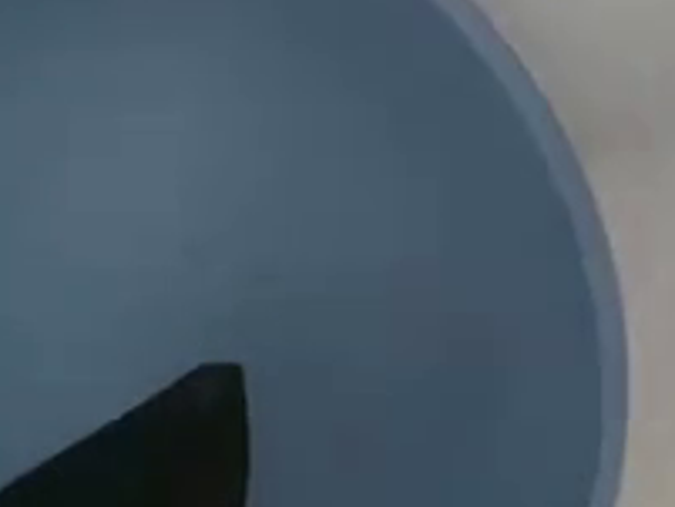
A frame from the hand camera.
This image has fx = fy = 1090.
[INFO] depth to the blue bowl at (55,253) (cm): 19.4
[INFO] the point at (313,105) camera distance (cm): 18.5
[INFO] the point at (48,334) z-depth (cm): 19.6
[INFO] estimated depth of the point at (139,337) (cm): 19.9
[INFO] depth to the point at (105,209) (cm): 19.4
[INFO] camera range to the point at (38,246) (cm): 19.4
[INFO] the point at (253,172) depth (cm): 19.1
